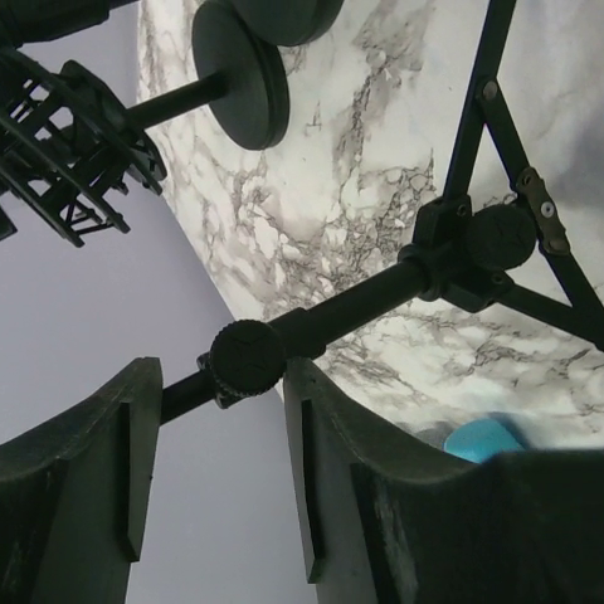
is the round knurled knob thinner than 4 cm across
yes

